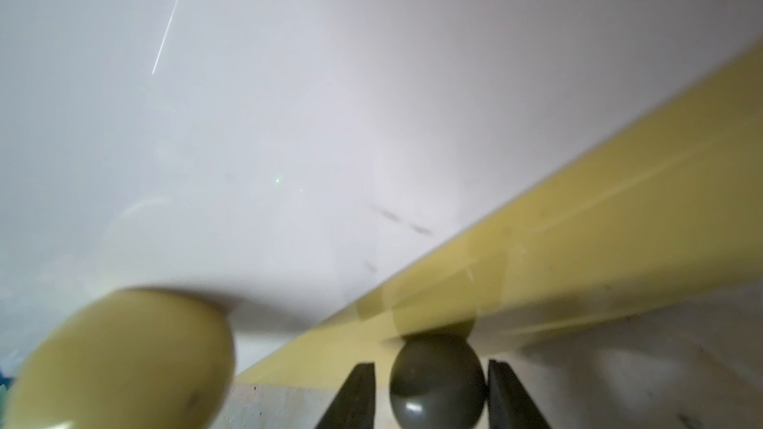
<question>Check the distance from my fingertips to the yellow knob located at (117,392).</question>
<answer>Around 7.0 cm.</answer>
